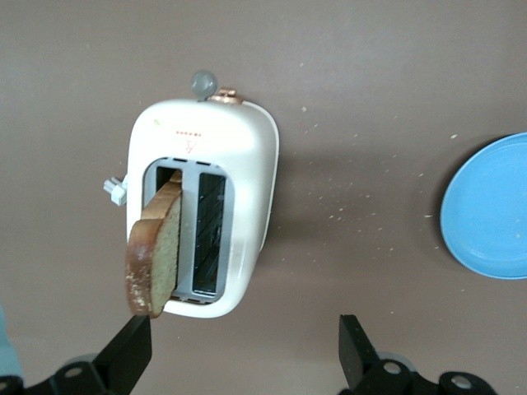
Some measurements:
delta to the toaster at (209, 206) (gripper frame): left: 49mm / up: 42mm / forward: 173mm
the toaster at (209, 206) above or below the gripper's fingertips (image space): above
